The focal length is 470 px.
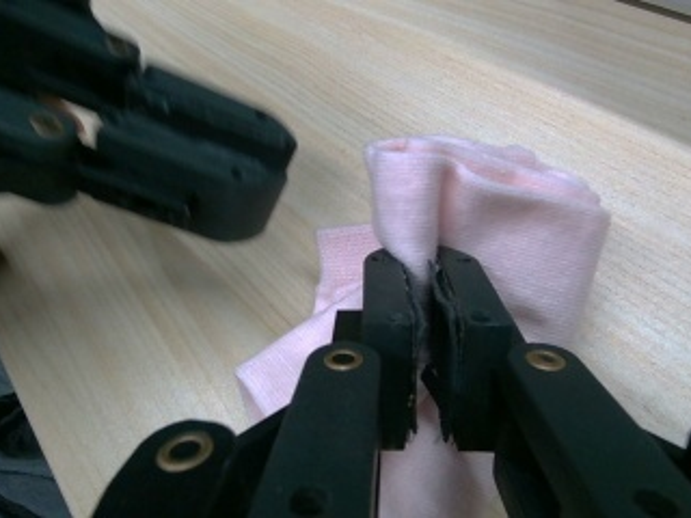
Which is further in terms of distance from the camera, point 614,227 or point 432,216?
point 614,227

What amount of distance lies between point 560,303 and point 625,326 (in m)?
0.04

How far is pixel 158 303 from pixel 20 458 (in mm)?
96

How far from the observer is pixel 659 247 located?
0.378ft

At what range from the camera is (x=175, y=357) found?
0.15 metres

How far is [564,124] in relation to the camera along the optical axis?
0.14m

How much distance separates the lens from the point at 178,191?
106mm

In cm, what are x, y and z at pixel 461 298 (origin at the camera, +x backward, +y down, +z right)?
(-7.5, 0.6, 1.9)

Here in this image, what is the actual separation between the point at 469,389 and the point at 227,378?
0.09 metres

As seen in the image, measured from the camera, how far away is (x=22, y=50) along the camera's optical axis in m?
0.11

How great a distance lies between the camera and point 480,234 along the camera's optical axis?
87 mm

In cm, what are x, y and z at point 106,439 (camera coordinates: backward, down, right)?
(-14.2, 5.3, -7.0)

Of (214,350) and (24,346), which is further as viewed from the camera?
(24,346)

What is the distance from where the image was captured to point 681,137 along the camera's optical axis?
4.98 inches

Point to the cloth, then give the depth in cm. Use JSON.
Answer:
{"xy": [519, 216], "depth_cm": 8.5}

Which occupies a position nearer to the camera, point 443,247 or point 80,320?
point 443,247

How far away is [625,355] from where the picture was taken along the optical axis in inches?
4.22
